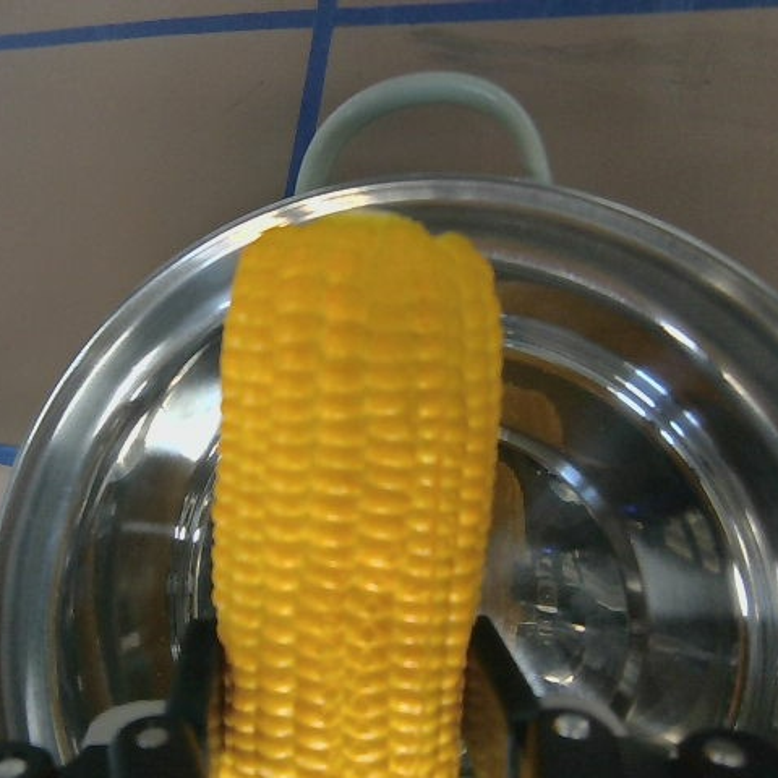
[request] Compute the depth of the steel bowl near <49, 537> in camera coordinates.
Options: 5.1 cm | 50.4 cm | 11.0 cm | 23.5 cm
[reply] 23.5 cm
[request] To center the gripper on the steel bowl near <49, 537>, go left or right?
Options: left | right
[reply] left
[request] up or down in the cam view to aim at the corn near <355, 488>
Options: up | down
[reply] up
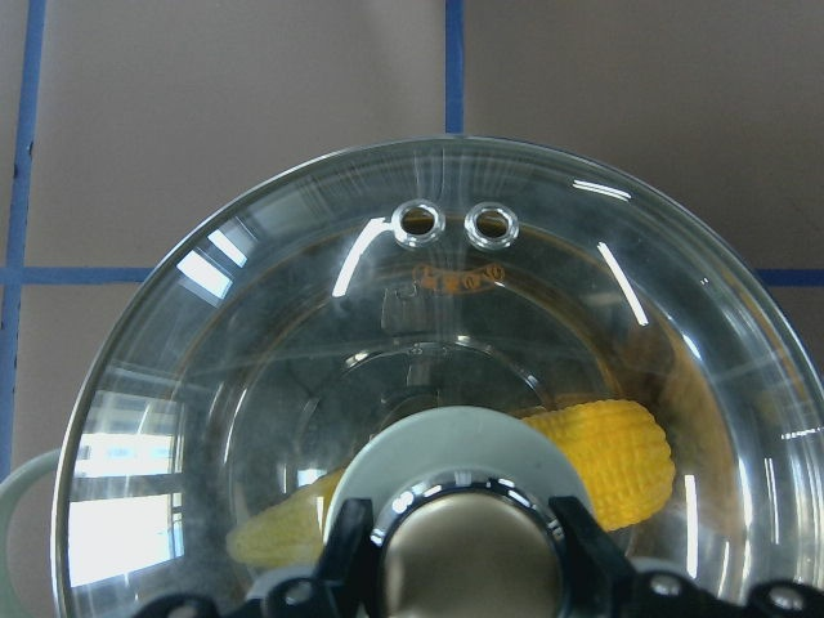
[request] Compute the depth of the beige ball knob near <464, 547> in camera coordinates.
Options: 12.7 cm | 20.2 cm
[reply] 12.7 cm
